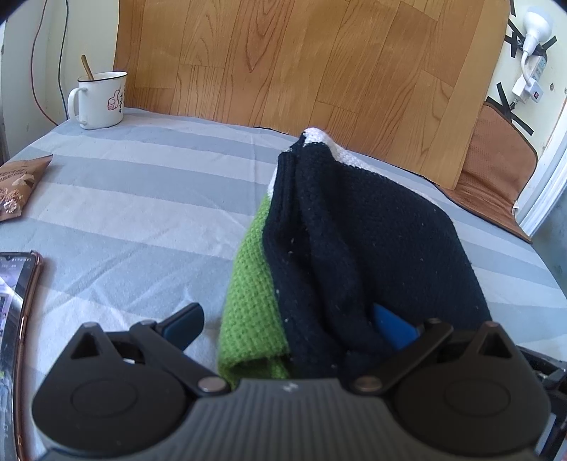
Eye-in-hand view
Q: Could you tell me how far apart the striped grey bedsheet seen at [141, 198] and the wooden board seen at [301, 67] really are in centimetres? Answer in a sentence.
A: The 3D distance between the striped grey bedsheet seen at [141, 198] and the wooden board seen at [301, 67] comes to 34.9 centimeters.
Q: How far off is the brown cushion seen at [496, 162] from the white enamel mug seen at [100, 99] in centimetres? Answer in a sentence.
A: The Euclidean distance from the white enamel mug seen at [100, 99] to the brown cushion seen at [496, 162] measures 81.8 centimeters.
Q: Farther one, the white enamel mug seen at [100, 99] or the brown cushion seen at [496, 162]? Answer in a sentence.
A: Seen from the camera, of the white enamel mug seen at [100, 99] and the brown cushion seen at [496, 162] the further one is the brown cushion.
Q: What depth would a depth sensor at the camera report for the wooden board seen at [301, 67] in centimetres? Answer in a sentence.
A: The distance between the lens and the wooden board seen at [301, 67] is 38.2 centimeters.
